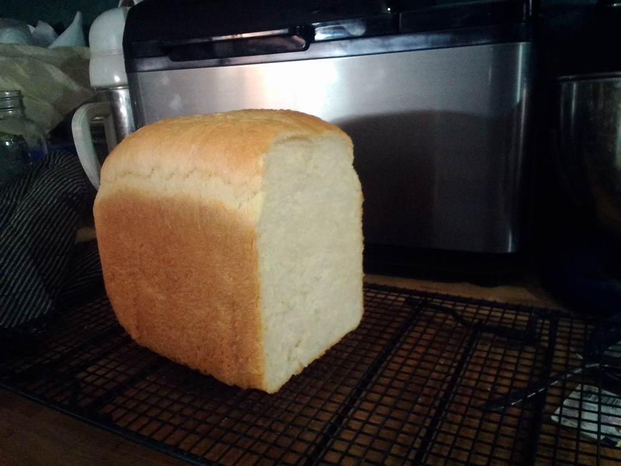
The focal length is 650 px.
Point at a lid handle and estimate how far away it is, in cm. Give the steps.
Position in the image: (239, 44)
Edge pixels: (164, 51), (313, 36)
Apparent size = √((313 - 164)² + (51 - 36)²) = 150 px
Actual size ≈ 12.3 cm
Distance from the camera = focal length × actual size / apparent size = 650 × 12.3 / 150 = 53.3 cm
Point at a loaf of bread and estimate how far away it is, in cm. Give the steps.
Position in the image: (233, 241)
Edge pixels: (151, 125), (315, 358)
Apparent size = √((315 - 151)² + (358 - 125)²) = 285 px
Actual size ≈ 18.0 cm
Distance from the camera = focal length × actual size / apparent size = 650 × 18.0 / 285 = 41.1 cm
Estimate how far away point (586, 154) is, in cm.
43.9
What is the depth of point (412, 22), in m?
0.47
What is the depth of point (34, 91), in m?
0.72
